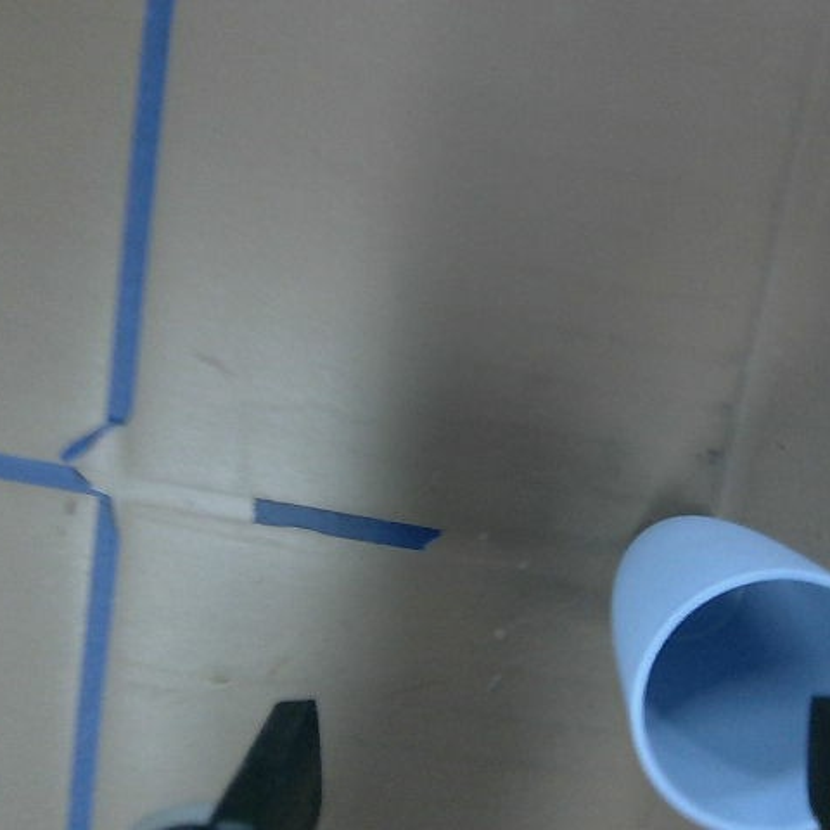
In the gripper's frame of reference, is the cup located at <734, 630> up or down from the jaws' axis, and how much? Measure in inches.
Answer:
Move the gripper 1.7 inches down.
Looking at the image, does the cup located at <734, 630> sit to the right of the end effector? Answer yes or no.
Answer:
yes
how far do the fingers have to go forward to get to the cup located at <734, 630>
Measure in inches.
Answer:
The cup located at <734, 630> is 6.0 inches ahead.
